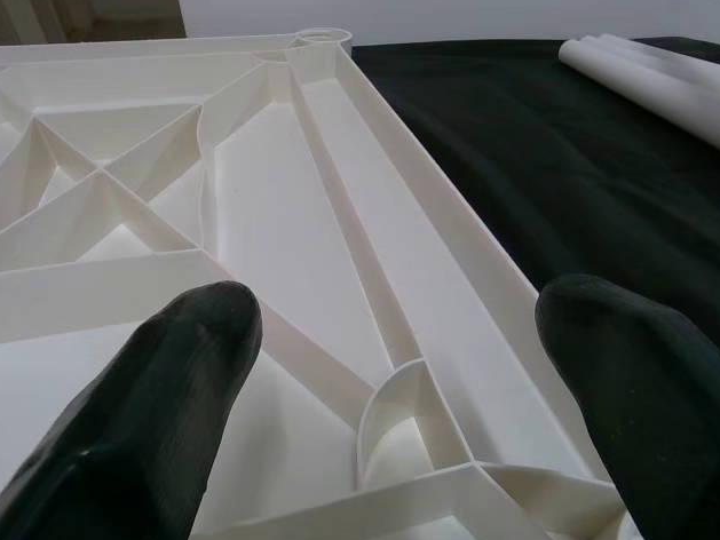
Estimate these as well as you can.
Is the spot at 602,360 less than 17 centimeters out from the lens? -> Yes.
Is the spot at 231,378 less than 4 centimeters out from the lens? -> No.
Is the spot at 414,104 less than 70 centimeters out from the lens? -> Yes.
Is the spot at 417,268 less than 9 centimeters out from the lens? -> No.
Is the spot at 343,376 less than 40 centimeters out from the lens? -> Yes.
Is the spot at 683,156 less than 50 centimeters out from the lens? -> Yes.
